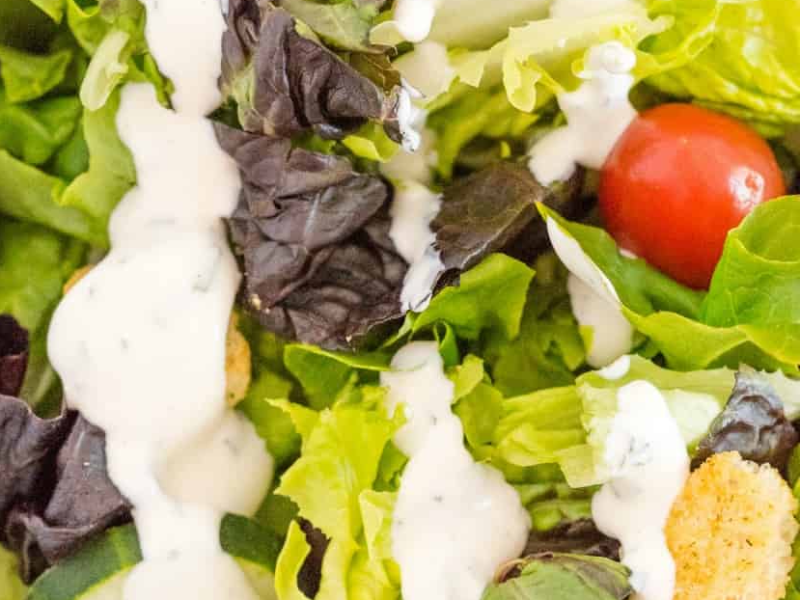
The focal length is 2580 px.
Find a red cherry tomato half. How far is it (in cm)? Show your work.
Location: (684, 187)
Edge pixels: (620, 245), (754, 130)
Apparent size = √((754 - 620)² + (245 - 130)²) = 177 px
True size ≈ 2.4 cm
Distance = focal length × true size / apparent size = 2580 × 2.4 / 177 = 35.0 cm
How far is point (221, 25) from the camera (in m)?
0.34
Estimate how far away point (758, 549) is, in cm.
33.2
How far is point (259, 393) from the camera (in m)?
0.35
